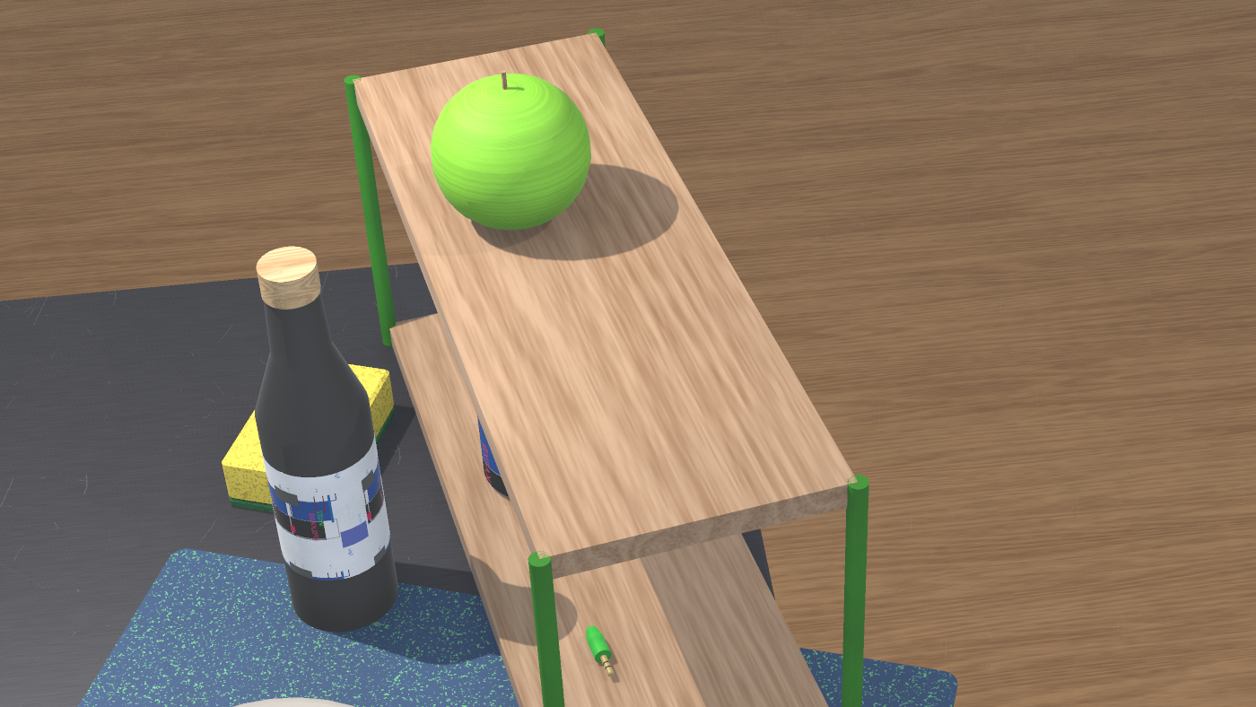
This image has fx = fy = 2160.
[request] Where along the depth axis is the spot at (422,667), counting from the camera?
A. 117.6 cm B. 57.0 cm
[reply] A
[request] Camera distance of the plug at pixel (599,648)?
A. 197.0 cm B. 39.1 cm C. 67.0 cm D. 114.9 cm
[reply] D
[request] What's the camera depth reading for the bottle at pixel (320,457)?
A. 214.7 cm B. 112.0 cm
[reply] B
[request] Which is further into the scene, the spot at (334,604) or the spot at (533,423)?
A. the spot at (334,604) B. the spot at (533,423)
[reply] A
[request] Estimate how far the plug at pixel (599,648) lies from the bottle at pixel (320,457) in the physical scene.
A. 17.9 cm B. 32.5 cm C. 9.9 cm D. 58.9 cm
[reply] A
[request] Out of the spot at (764,306) and the spot at (579,291), which is closer in?
A. the spot at (764,306) B. the spot at (579,291)
[reply] B
[request] Of the two, the spot at (1209,672) and the spot at (375,665), which is closest to the camera?
A. the spot at (375,665) B. the spot at (1209,672)
[reply] A
